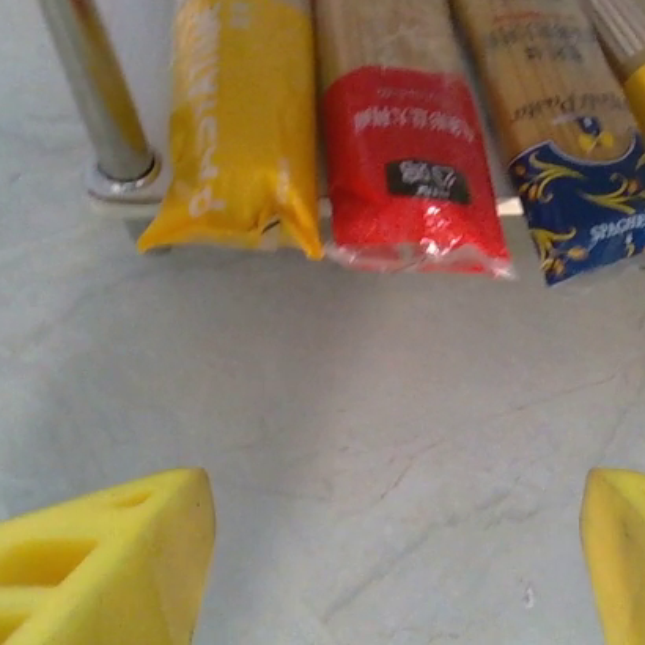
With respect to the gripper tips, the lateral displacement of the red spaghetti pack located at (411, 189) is 0.7 cm right.
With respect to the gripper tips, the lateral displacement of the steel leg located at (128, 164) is 12.2 cm left.
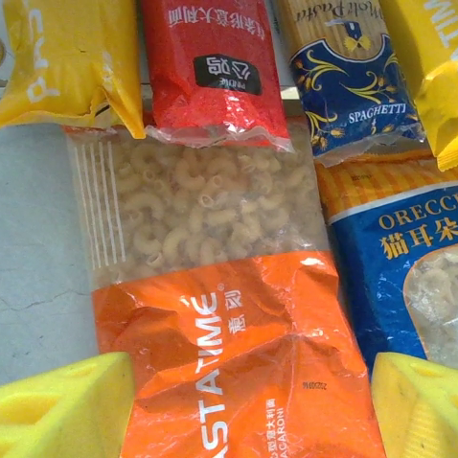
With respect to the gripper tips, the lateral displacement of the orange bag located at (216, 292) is 2.1 cm left.
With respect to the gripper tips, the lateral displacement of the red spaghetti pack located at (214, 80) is 2.0 cm left.
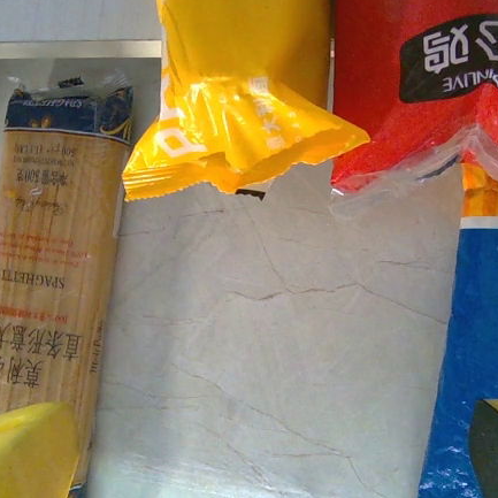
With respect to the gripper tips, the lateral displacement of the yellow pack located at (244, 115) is 0.8 cm left.
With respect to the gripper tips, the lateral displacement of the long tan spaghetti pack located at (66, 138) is 11.1 cm left.
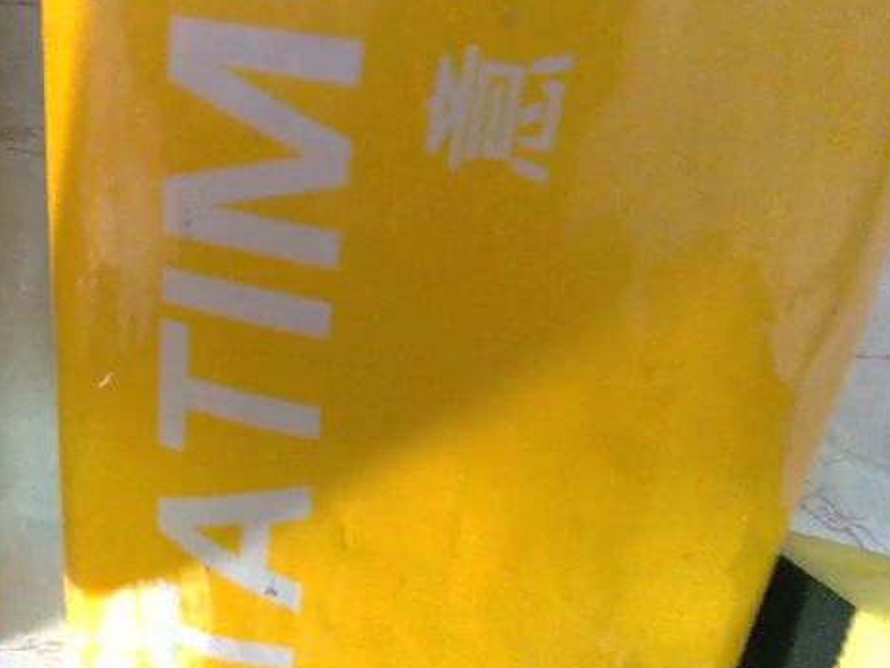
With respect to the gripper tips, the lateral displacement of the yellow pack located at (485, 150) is 0.9 cm right.
